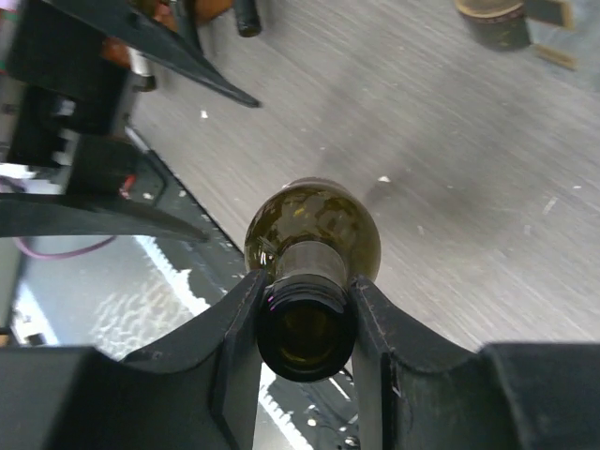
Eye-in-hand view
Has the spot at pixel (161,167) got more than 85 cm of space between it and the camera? no
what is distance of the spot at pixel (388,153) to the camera 41.7 cm
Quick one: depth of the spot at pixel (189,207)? 58.4 cm
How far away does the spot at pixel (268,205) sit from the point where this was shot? 20.9 cm
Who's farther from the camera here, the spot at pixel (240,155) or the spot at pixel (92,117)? the spot at pixel (240,155)
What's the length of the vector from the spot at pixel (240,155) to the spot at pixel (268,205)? 33.5 cm
